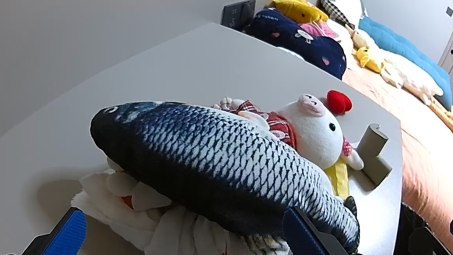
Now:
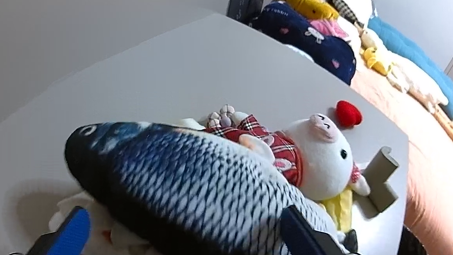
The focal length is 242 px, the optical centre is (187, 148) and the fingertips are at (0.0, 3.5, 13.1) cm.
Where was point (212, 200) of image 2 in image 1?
[219, 148]
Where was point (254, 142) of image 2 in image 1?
[251, 115]
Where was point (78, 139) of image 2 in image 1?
[103, 115]
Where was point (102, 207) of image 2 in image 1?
[125, 173]
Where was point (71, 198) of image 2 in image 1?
[93, 174]
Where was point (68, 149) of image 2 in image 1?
[94, 125]
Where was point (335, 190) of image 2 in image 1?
[329, 160]
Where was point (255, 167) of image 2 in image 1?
[253, 128]
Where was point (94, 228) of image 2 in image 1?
[115, 196]
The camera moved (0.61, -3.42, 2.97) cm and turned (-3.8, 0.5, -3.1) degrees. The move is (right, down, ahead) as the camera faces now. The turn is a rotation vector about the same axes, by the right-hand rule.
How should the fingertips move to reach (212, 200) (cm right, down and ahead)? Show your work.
In image 1: (219, 148)
Lens distortion: small
Without the rotation = (219, 148) rotated by (3.8, -0.5, 3.1) degrees = (217, 134)
Parallax in y = 134 − 200 = -66 px
Pixels from centre = 134 − 148 = -14 px
Depth = (focal length × move down − pixels from centre × move ahead) / parallax = (242 × (-3.42) − (-14) × 2.97) / (-66) = (-827.64 − (-41.58)) / (-66) = -786.06 / (-66) = 11.9 cm
Right of the camera = (x − centre x) × depth / focal length = (212 − 187) × 11.9 / 242 = 1.2 cm
Down from the camera = (y − centre y) × depth / focal length = (200 − 148) × 11.9 / 242 = 2.6 cm
From the fingertips = (right, down, depth) − fingertips = (1.2, 2.6, 11.9) − (0.0, 3.5, 13.1) = (1.2, -0.9, -1.2) cm
Would the fingertips close on that exact spot? maybe
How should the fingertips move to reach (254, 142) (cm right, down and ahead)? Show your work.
In image 1: (251, 115)
Lens distortion: small
Without the rotation = (251, 115) rotated by (3.8, -0.5, 3.1) degrees = (252, 102)
Parallax in y = 102 − 142 = -40 px
Pixels from centre = 102 − 148 = -46 px
Depth = (focal length × move down − pixels from centre × move ahead) / parallax = (242 × (-3.42) − (-46) × 2.97) / (-40) = (-827.64 − (-136.62)) / (-40) = -691.02 / (-40) = 17.3 cm
Right of the camera = (x − centre x) × depth / focal length = (254 − 187) × 17.3 / 242 = 4.8 cm
Down from the camera = (y − centre y) × depth / focal length = (142 − 148) × 17.3 / 242 = -0.4 cm
From the fingertips = (right, down, depth) − fingertips = (4.8, -0.4, 17.3) − (0.0, 3.5, 13.1) = (4.8, -3.9, 4.2) cm
Would the fingertips close on that exact spot? no
